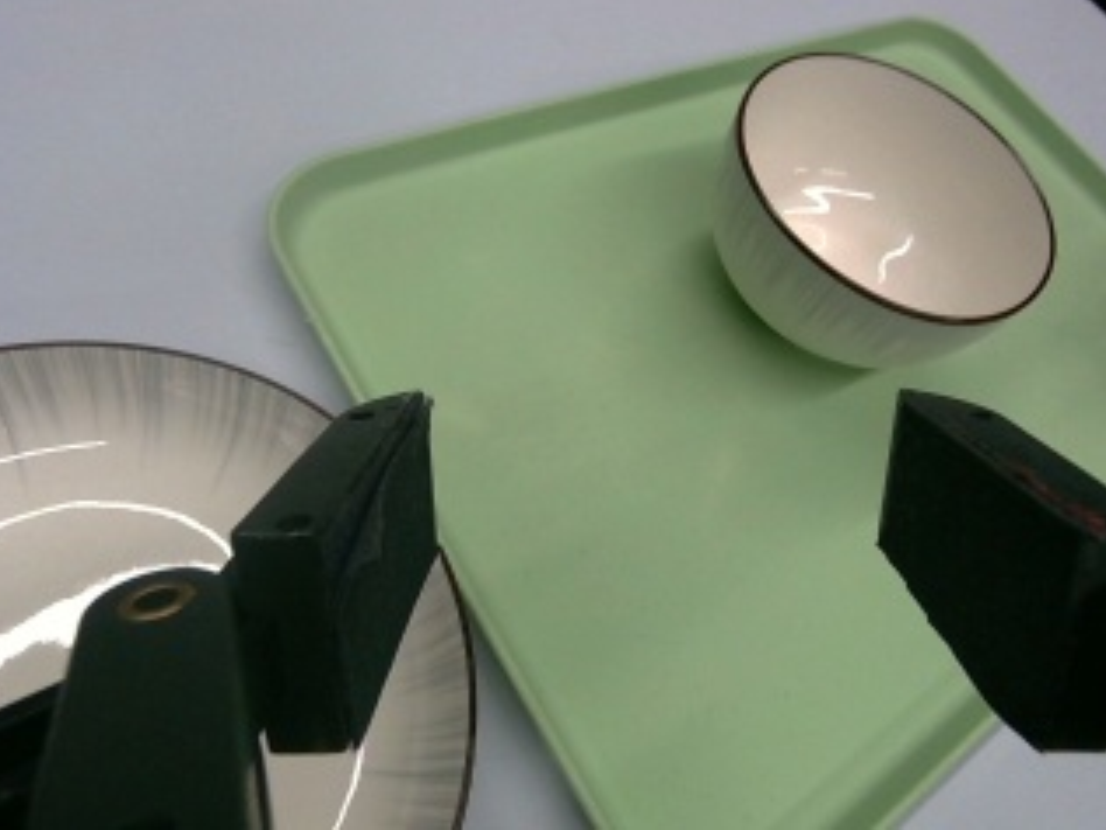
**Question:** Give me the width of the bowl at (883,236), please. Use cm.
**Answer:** 11.1 cm

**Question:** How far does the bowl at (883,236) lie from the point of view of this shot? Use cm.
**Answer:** 29.2 cm

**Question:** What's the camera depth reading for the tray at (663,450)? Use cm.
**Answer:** 25.0 cm

